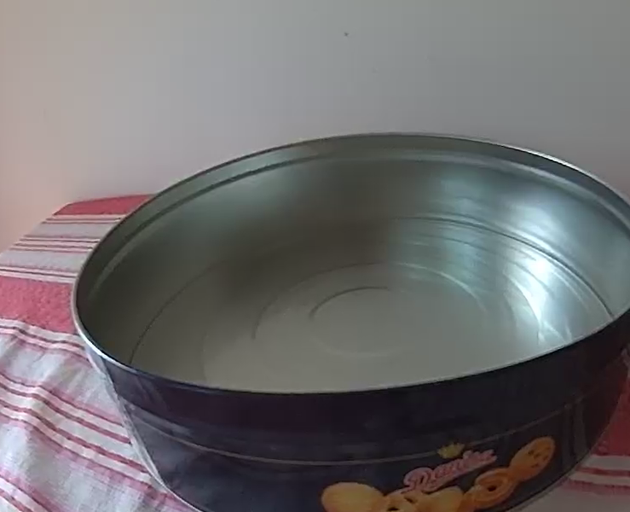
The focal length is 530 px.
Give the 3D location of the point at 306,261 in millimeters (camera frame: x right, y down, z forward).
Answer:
(-5, 3, 334)

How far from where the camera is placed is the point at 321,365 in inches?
9.58

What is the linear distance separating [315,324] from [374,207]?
0.404 ft

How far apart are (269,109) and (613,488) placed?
409 millimetres

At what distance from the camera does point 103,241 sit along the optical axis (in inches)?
10.04

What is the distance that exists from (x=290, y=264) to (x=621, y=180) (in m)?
0.28

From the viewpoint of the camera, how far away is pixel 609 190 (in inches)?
9.49

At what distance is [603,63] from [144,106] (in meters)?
0.42

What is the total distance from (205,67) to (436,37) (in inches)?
8.28

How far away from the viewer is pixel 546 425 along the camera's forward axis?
5.52 inches

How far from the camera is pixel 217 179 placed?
33.5cm

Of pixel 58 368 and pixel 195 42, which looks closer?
pixel 58 368

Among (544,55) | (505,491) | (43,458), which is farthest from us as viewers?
(544,55)

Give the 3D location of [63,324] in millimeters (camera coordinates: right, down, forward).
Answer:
(-175, 36, 329)

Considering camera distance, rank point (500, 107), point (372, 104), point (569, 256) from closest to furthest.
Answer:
point (569, 256) < point (500, 107) < point (372, 104)

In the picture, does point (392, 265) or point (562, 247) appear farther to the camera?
point (392, 265)

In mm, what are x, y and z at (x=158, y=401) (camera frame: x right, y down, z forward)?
(-49, 41, 150)

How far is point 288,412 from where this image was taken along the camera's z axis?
0.432ft

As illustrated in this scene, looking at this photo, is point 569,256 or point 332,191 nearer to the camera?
point 569,256

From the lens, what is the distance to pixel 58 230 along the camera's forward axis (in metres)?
0.51

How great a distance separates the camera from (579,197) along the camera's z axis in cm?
26.8

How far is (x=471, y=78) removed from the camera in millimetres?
391

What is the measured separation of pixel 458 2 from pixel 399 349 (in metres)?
0.28
